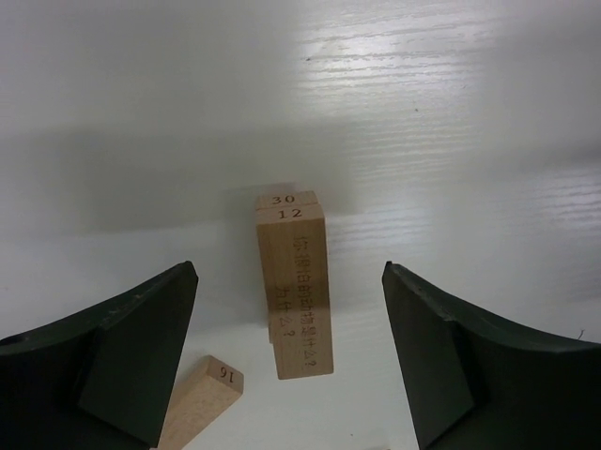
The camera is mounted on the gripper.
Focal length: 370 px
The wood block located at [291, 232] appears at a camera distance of 14 centimetres.
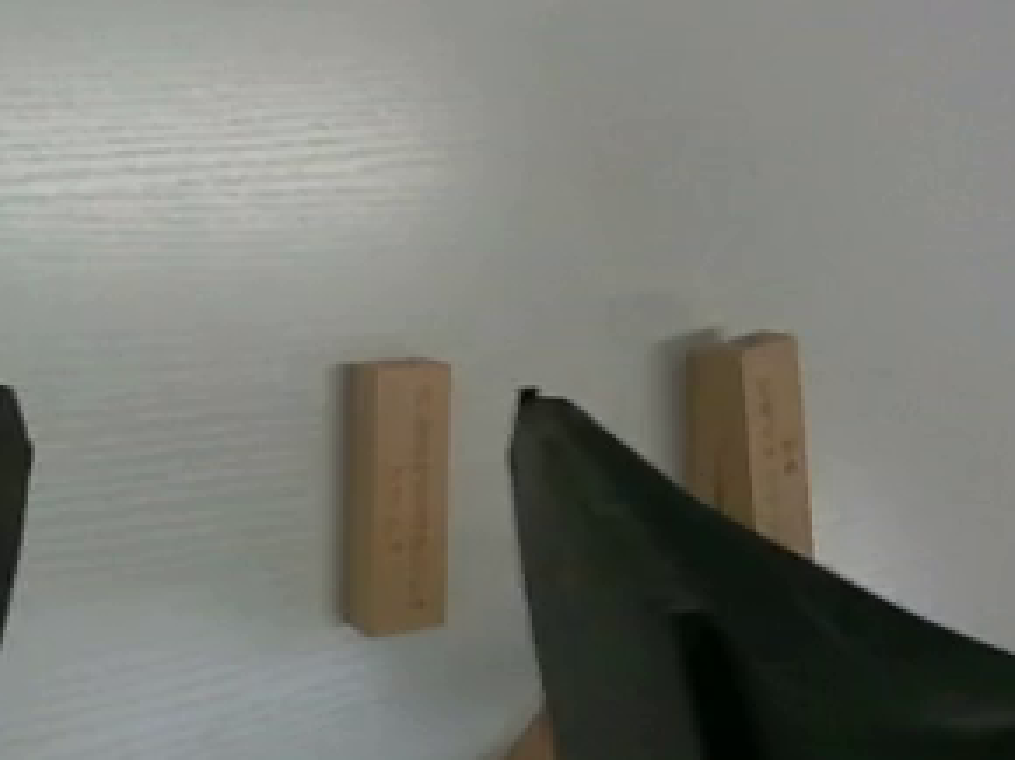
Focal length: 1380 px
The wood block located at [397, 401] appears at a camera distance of 37 centimetres.
